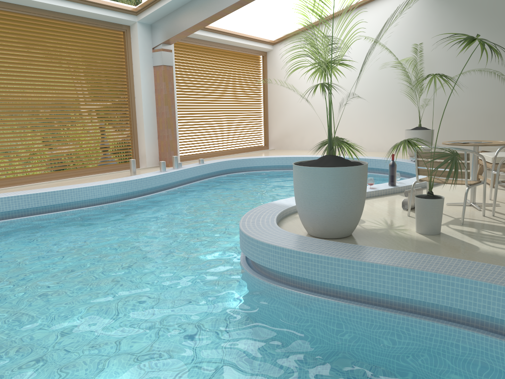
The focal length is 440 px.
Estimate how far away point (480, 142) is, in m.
4.794
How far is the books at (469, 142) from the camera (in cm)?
485.5
